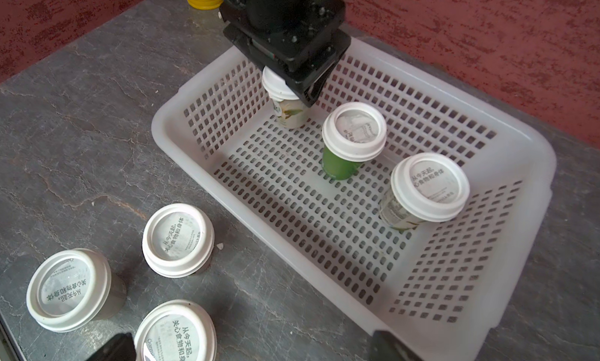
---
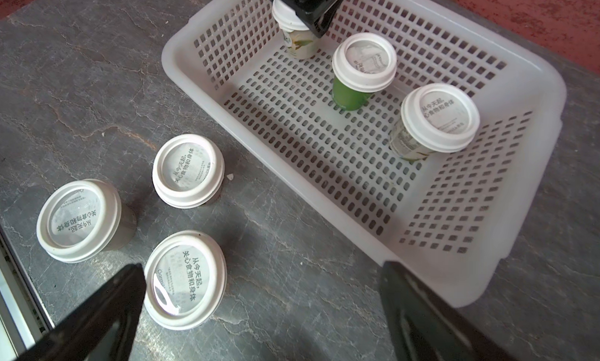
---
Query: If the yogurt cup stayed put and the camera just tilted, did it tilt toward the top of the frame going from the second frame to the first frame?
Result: yes
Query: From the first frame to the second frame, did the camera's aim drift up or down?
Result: down
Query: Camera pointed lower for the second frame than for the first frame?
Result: yes
